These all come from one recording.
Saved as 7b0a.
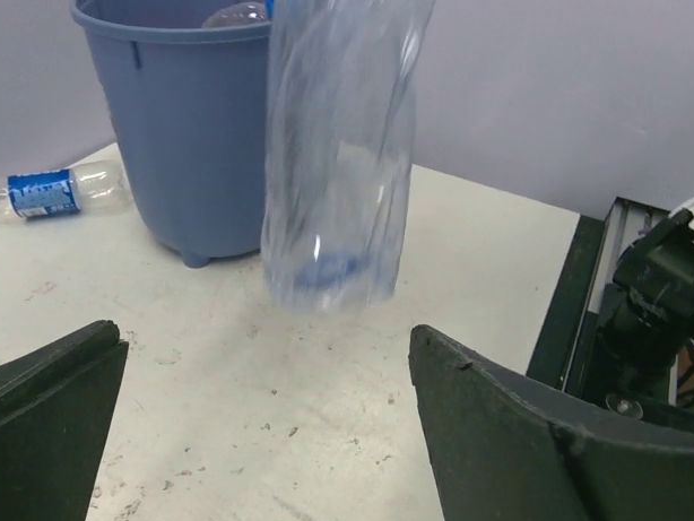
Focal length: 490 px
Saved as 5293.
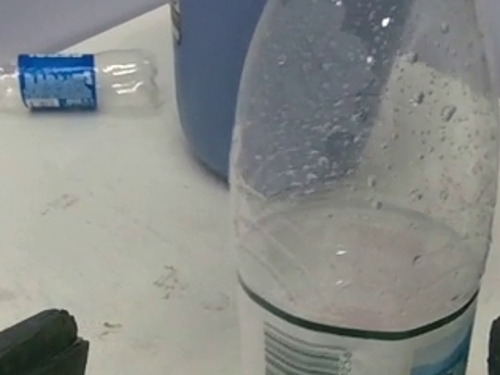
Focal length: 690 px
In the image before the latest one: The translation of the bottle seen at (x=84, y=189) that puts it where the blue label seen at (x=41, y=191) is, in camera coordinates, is 45 millimetres left, 8 millimetres down and 27 millimetres back.
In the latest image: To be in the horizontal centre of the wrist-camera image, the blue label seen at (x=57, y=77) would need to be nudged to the right.
